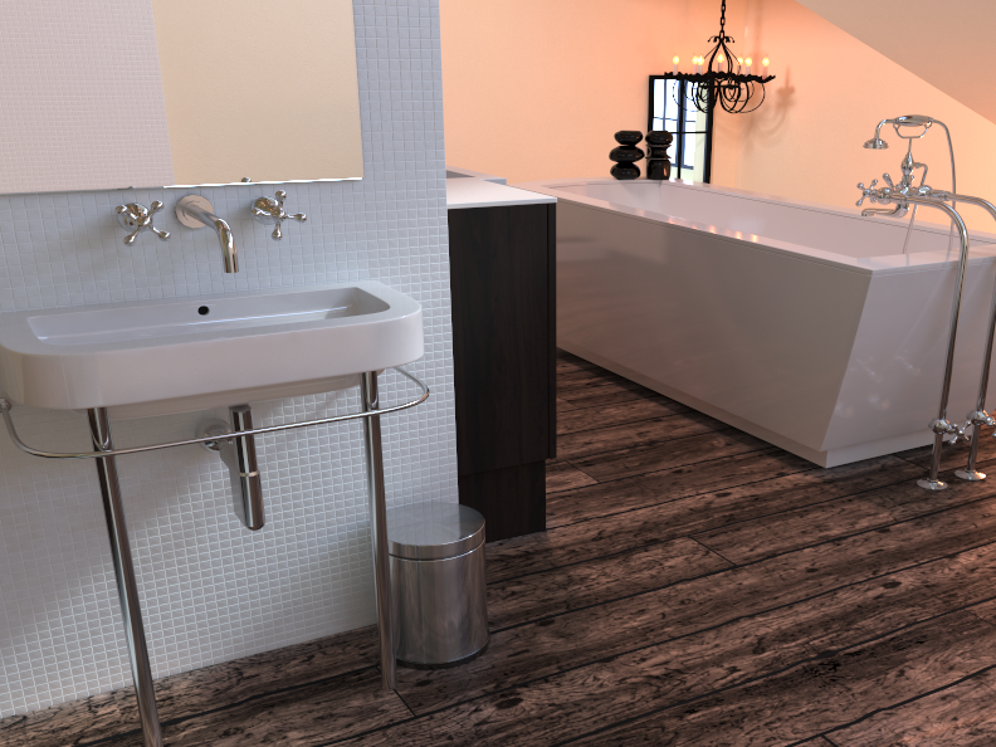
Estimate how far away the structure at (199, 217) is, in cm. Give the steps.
Edge pixels: (122, 223), (306, 215)
Physical size: about 30.1 cm
Size in the image = sqrt((306 - 122)^2 + (223 - 215)^2) = 184 px
Focal length: about 1110 px
Distance = focal length * physical size / size in the image = 1110 * 30.1 / 184 = 181.6 cm
